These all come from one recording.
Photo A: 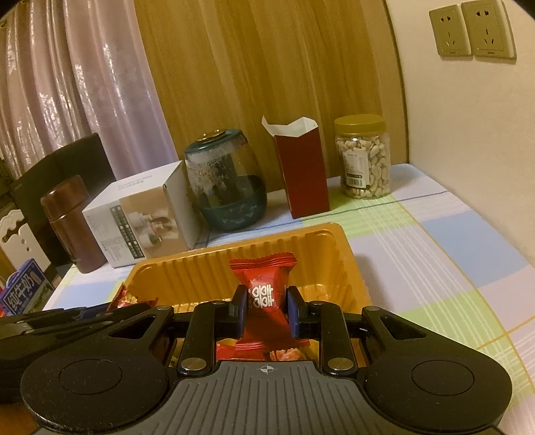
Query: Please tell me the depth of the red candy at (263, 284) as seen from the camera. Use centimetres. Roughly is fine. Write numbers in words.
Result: Thirteen centimetres
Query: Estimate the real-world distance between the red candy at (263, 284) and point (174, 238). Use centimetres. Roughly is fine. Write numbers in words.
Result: Thirty-one centimetres
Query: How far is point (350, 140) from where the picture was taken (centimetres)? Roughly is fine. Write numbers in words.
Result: Thirty-nine centimetres
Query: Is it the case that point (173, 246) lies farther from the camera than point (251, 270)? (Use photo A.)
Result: Yes
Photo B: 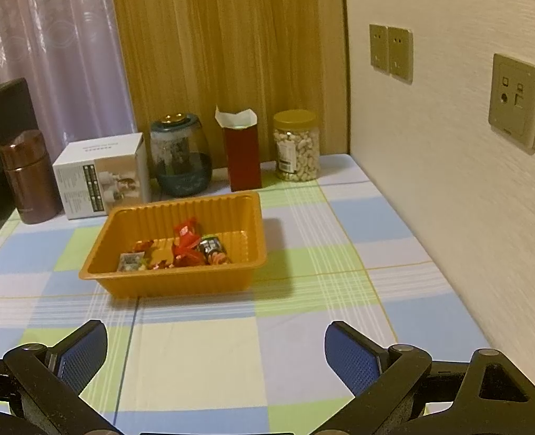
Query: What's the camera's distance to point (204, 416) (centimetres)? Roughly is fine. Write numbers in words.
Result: Thirty-nine centimetres
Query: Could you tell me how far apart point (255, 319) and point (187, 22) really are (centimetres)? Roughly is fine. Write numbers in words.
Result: Sixty-four centimetres
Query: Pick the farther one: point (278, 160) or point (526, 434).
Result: Point (278, 160)
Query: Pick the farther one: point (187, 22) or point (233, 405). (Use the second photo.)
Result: Point (187, 22)
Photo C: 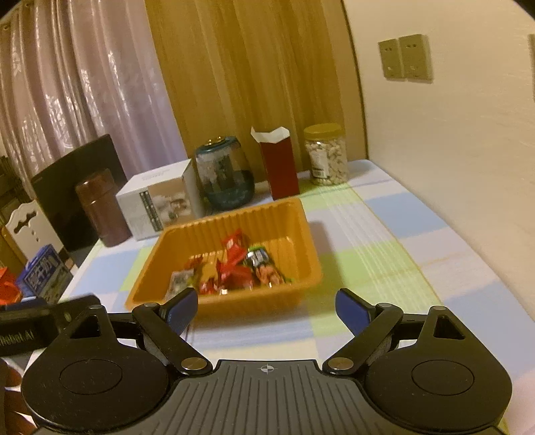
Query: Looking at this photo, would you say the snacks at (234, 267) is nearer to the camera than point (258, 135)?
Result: Yes
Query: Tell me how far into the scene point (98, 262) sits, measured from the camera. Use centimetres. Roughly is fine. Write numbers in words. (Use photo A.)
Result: Forty-four centimetres
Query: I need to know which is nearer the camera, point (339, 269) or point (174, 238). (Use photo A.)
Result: Point (339, 269)
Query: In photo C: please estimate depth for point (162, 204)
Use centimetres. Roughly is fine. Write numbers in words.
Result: Fifty-four centimetres
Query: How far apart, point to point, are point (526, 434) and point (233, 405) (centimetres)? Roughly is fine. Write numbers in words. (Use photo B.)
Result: Forty centimetres
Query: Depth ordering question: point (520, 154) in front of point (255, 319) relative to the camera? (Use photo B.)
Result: Yes
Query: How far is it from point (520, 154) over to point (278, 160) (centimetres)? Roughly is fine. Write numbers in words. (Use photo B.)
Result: Fifty-six centimetres
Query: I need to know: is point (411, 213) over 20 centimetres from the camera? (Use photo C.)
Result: Yes
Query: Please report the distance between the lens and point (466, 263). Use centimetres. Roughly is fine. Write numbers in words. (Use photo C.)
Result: Twenty-nine centimetres
